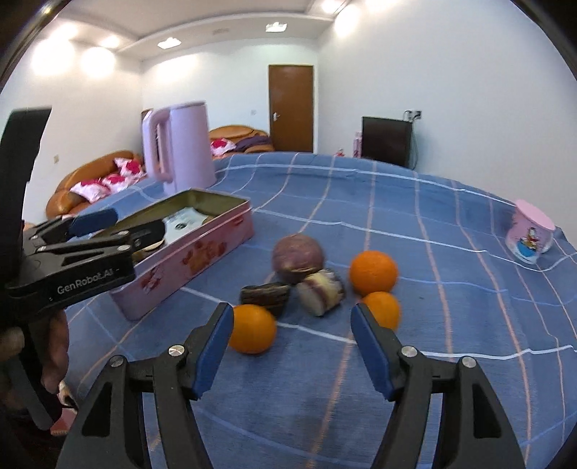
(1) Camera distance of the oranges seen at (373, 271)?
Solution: 18.1 cm
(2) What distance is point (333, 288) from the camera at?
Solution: 17.0 cm
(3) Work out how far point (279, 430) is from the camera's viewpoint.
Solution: 9.9 cm
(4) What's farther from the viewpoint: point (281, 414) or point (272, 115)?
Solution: point (272, 115)
